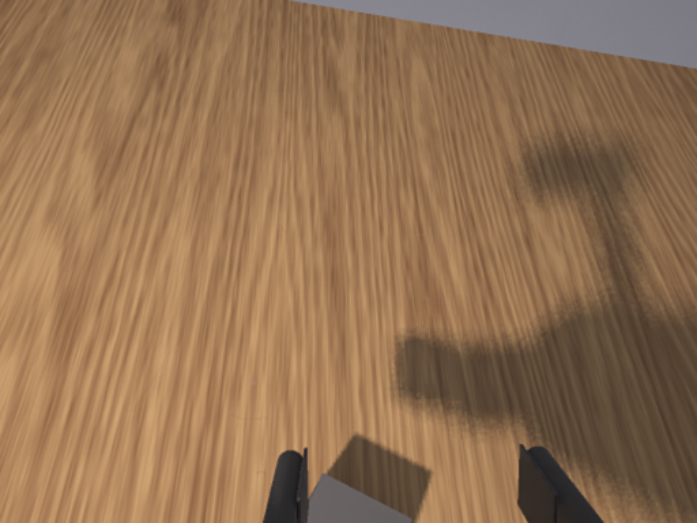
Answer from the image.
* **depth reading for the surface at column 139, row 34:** 18.1 inches.
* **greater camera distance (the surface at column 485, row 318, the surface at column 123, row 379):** The surface at column 485, row 318.
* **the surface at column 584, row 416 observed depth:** 12.8 inches.
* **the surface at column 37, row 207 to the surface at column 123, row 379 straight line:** 5.3 inches.
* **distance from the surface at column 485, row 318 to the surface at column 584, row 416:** 3.2 inches.
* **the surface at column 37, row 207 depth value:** 13.3 inches.
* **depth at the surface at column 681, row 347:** 14.5 inches.
